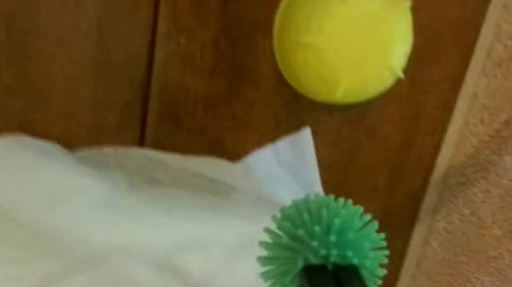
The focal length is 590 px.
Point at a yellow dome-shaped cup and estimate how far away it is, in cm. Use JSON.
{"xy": [343, 22], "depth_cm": 23.2}
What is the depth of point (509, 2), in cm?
25.9
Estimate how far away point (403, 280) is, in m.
0.308
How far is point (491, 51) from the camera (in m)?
0.266
